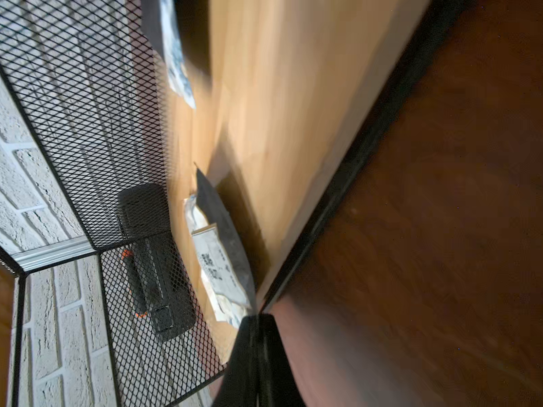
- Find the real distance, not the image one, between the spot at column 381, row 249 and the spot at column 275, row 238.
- 3.5 cm
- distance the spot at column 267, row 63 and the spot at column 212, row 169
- 5.8 cm
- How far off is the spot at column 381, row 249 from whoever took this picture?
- 5.7 cm
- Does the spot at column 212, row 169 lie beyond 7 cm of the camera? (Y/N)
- Y
